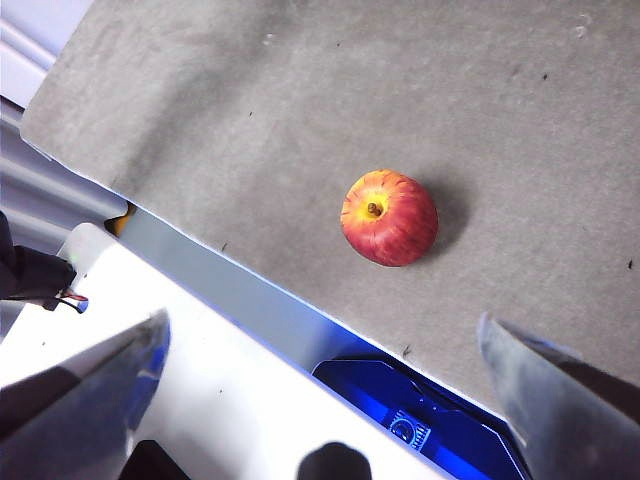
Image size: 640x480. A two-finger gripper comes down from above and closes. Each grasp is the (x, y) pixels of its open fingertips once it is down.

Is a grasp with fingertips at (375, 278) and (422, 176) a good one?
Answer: Yes

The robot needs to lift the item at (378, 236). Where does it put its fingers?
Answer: [[349, 262], [438, 185]]

